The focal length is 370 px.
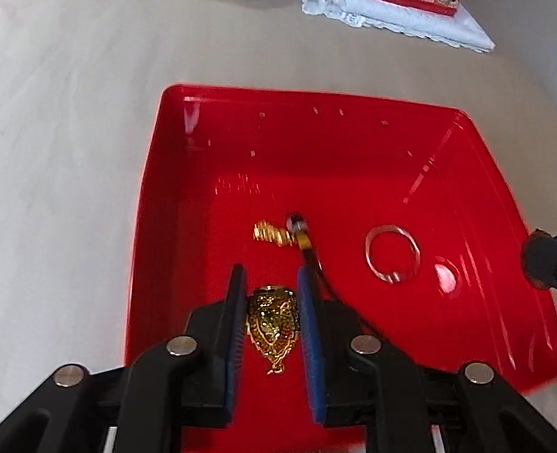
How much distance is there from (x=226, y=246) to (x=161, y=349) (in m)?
0.18

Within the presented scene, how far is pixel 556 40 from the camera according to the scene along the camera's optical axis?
2.842 ft

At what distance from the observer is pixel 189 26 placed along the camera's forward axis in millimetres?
400

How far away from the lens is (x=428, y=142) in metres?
0.31

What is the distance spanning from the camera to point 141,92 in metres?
0.32

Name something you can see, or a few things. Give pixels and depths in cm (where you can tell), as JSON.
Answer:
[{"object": "gold pendant", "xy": [270, 326], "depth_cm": 12.5}, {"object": "folded white cloth", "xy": [393, 20], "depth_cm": 47.7}, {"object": "red tray", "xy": [498, 186], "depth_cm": 24.8}, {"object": "silver bangle", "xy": [391, 254]}, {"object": "dark cord", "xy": [308, 256]}]

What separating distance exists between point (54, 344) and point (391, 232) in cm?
25.6

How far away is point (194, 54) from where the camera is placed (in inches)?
14.54

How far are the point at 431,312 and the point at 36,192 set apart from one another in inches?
12.37

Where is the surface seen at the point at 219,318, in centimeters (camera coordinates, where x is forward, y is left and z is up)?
(9.7, 1.6, -2.5)

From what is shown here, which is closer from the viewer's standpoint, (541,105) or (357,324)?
(357,324)

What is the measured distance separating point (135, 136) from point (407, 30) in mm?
439

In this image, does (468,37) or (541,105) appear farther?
(468,37)

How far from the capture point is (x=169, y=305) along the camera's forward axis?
0.739ft

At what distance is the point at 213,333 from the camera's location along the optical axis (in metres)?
0.09

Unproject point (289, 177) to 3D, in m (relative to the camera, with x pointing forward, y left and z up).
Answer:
(0.300, -0.009, 0.040)

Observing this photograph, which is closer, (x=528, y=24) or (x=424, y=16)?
(x=424, y=16)

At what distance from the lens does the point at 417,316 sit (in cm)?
25.1
